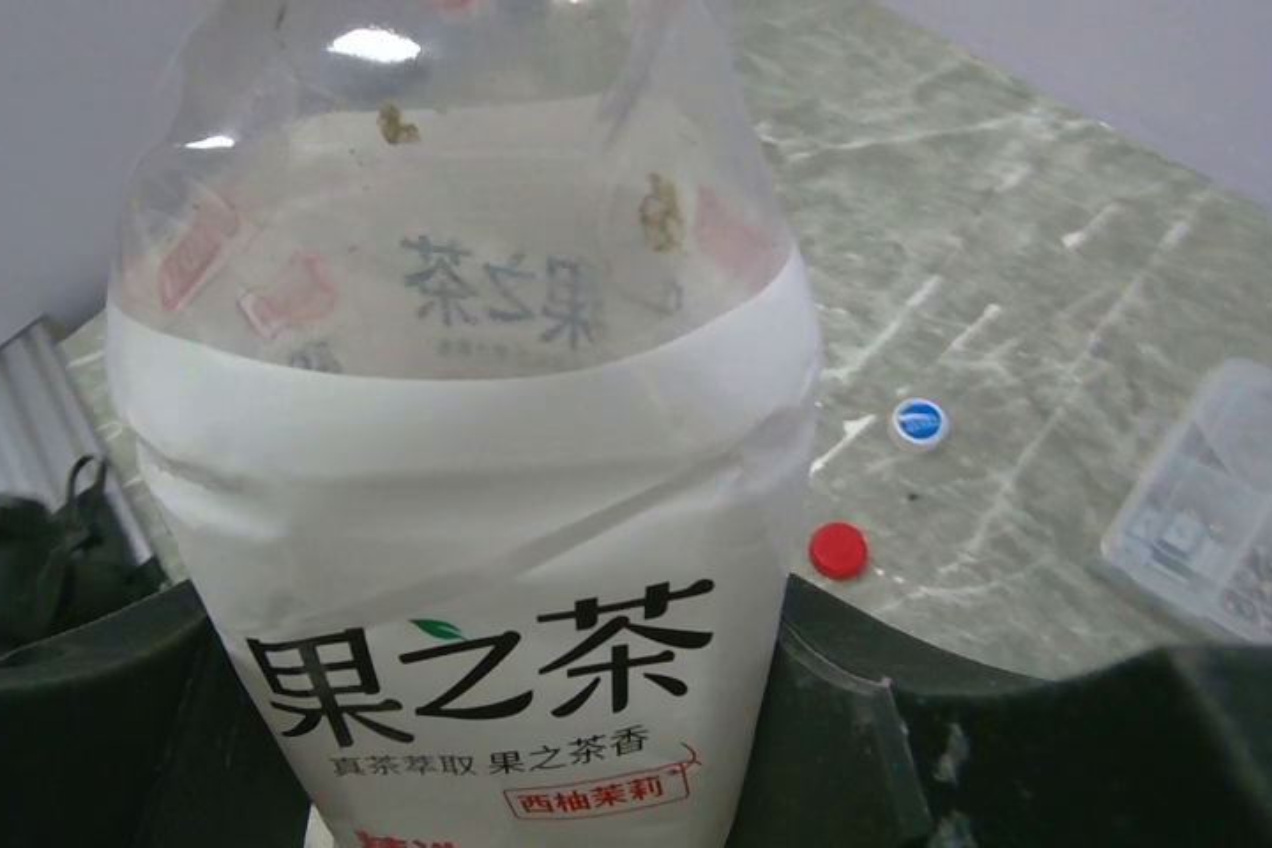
(1) depth of the red cap at [841, 552]
Report lengths in cm.
Solution: Approximately 44.6 cm.
(2) Is the red cap at [841, 552]'s width under 2 cm?
Solution: Nope.
